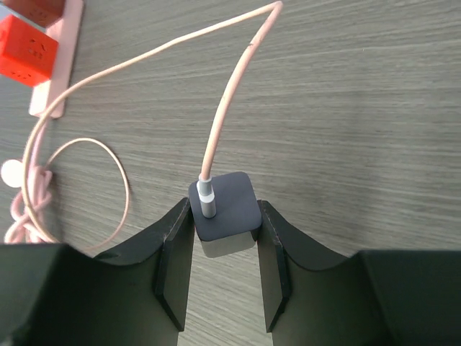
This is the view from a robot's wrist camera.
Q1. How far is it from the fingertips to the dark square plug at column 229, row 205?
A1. 0.021 m.

